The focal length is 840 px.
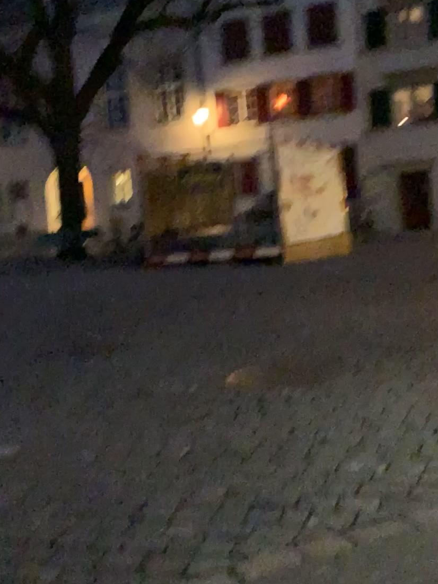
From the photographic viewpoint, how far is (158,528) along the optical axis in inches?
120

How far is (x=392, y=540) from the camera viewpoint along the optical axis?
275 centimetres

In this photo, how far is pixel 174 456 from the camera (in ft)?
12.3

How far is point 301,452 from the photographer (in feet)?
12.2

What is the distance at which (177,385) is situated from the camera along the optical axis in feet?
15.5

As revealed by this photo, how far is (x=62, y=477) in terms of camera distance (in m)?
3.60

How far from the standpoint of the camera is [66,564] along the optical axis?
2.82 metres

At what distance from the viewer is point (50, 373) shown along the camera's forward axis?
198 inches

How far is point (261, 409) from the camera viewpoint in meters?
4.37
